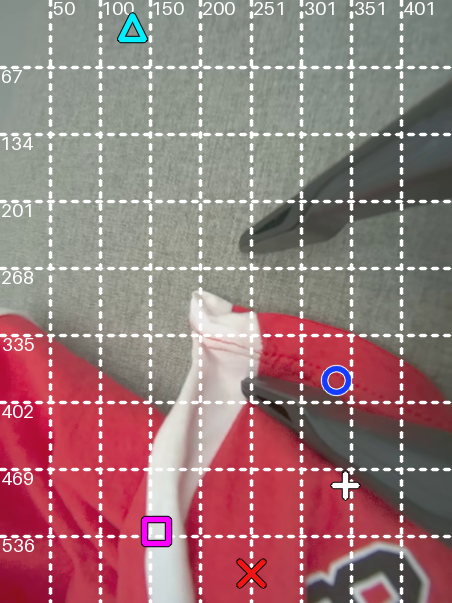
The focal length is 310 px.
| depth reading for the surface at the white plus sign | 65 mm |
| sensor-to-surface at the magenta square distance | 71 mm |
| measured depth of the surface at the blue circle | 85 mm |
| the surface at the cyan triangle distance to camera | 141 mm |
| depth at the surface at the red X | 62 mm |
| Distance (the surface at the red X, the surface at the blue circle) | 51 mm |
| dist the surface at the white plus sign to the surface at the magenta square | 47 mm |
